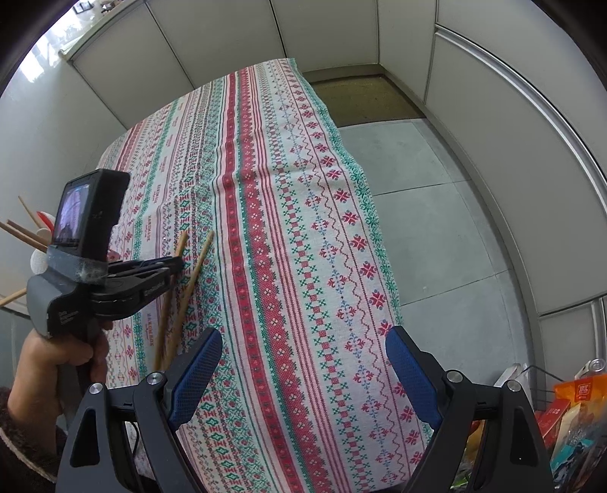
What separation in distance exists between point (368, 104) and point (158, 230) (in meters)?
0.876

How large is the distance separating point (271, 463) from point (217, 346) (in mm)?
174

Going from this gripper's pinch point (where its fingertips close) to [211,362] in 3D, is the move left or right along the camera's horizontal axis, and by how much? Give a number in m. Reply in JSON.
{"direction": "left", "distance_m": 0.044}

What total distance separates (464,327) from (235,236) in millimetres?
536

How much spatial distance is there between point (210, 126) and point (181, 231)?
0.220 m

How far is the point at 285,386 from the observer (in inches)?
7.73

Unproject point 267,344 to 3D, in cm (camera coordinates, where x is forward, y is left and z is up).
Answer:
(21.1, 3.6, -7.4)

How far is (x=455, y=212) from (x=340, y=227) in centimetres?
51.2

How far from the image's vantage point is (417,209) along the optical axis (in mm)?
566

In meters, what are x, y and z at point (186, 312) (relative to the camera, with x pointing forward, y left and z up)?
(0.235, 0.132, -0.052)

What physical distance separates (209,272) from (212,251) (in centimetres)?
2.4

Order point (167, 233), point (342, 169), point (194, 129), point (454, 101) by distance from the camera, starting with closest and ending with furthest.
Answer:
point (342, 169) < point (167, 233) < point (194, 129) < point (454, 101)

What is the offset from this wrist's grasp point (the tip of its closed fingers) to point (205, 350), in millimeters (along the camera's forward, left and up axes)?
(-38, 44, 0)

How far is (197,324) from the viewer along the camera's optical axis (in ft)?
0.746

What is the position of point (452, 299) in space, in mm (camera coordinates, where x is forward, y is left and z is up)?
(481, -356, -79)

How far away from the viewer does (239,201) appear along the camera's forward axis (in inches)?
10.44

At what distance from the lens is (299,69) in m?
0.744

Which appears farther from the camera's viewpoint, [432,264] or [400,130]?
[400,130]

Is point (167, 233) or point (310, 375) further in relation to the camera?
point (167, 233)

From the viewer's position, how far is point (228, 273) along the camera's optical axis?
23.8cm

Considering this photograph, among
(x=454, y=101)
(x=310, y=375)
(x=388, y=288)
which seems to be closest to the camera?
(x=310, y=375)

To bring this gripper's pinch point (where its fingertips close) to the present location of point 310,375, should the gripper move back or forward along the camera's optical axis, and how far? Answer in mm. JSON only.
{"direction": "forward", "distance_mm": 67}

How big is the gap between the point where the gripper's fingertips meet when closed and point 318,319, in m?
0.083

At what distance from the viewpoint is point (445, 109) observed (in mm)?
501

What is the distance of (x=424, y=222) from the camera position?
551 mm

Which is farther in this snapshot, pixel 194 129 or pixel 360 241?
pixel 194 129

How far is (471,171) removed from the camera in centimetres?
51.5
